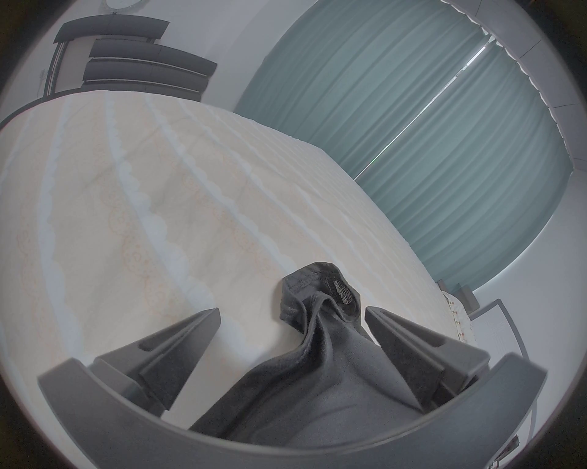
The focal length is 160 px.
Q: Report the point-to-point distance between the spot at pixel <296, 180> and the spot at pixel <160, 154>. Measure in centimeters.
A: Straight line: 23.6 cm.
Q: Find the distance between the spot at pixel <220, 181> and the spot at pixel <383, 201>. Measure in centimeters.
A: Roughly 139.0 cm.
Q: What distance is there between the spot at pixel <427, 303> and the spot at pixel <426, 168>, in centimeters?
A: About 112.1 cm, straight-line.
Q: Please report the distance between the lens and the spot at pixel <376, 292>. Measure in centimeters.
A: Its depth is about 22.7 cm.
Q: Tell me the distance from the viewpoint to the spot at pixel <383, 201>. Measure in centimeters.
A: It's roughly 123.5 cm from the lens.
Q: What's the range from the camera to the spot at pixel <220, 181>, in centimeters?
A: That's 16.5 cm.
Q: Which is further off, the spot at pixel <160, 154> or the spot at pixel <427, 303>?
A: I'd go with the spot at pixel <427, 303>.
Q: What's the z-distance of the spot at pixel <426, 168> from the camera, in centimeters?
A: It's 97.4 cm away.
